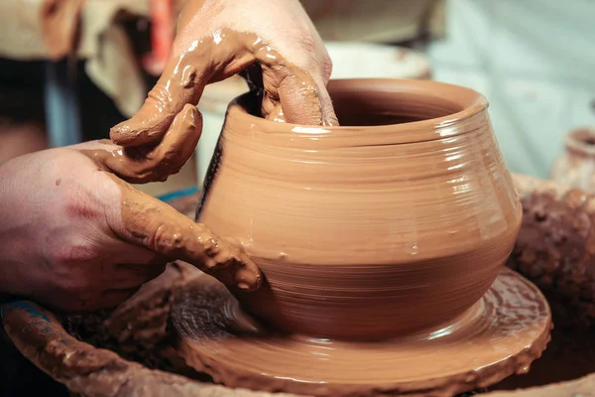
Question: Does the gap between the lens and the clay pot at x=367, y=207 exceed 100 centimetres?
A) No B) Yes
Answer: A

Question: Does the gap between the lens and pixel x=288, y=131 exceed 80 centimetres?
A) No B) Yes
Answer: A

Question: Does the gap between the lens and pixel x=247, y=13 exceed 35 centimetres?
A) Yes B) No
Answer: A

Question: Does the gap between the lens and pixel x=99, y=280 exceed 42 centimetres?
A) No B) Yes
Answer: B

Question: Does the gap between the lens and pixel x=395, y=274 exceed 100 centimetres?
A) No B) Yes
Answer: A

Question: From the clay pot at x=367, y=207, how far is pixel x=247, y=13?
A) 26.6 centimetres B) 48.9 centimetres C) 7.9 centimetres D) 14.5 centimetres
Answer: D

